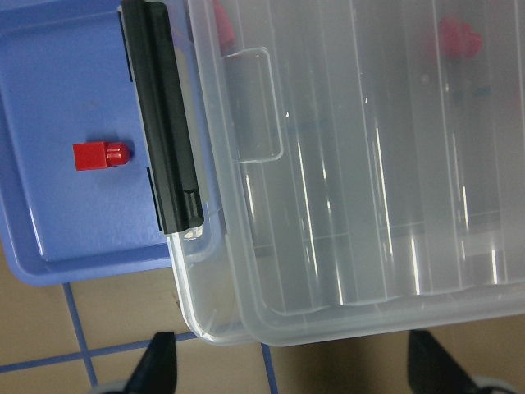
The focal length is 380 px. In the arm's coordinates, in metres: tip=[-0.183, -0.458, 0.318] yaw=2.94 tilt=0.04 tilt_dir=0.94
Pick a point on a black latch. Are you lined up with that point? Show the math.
Black latch: pixel (148, 38)
Going straight down, the gripper lands at: (278, 209)
Error right in the picture ~ -0.101 m
Error up in the picture ~ 0.161 m
Picture right, in the arm's axes = (cos(yaw), sin(yaw)) = (cos(2.94), sin(2.94)) = (-0.980, 0.200)
Picture up, in the arm's axes = (-sin(yaw), cos(yaw)) = (-0.200, -0.980)
Move = error right * picture right + error up * picture up = -0.101 * (-0.980, 0.200) + 0.161 * (-0.200, -0.980) = (0.067, -0.178) m
Target = tip + move = (-0.183, -0.458) + (0.067, -0.178) = (-0.116, -0.636) m
Distance to move = sqrt(0.067**2 + (-0.178)**2) = 0.190 m
Lined up (within 0.02 m)? 0.190 >= 0.02, so no
